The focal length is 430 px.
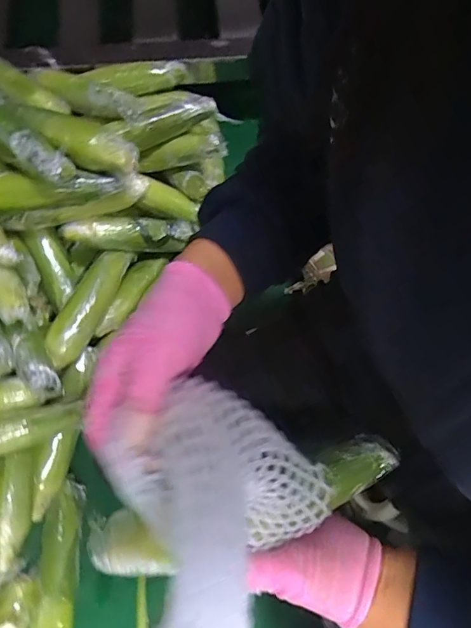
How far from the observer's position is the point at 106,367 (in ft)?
0.959

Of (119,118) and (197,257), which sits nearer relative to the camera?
(197,257)

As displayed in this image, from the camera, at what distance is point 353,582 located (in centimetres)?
31.6

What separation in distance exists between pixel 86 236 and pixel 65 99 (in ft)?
0.689

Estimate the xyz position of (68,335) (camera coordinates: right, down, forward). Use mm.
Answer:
(-245, 32, 631)

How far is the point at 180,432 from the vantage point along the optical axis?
281 mm

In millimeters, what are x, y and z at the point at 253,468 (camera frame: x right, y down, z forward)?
(12, 102, 285)

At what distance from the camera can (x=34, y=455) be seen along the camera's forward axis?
1.860ft

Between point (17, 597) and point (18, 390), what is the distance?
0.270 metres

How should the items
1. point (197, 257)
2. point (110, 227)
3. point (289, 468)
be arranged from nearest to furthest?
point (289, 468), point (197, 257), point (110, 227)

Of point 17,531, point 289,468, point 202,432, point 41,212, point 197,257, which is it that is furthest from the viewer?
point 41,212

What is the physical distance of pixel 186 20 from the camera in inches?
34.84

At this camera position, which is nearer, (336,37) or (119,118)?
(336,37)

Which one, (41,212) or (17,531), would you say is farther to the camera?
(41,212)

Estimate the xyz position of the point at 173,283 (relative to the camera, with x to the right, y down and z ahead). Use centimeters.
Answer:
(-4.5, -2.2, 31.4)

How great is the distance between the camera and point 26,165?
0.553m

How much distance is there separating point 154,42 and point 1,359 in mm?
670

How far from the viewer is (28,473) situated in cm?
55.9

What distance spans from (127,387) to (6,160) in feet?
1.475

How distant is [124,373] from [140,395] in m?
0.026

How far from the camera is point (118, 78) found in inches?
28.59

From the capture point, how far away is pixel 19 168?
57.1 centimetres

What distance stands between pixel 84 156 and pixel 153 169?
0.159 meters
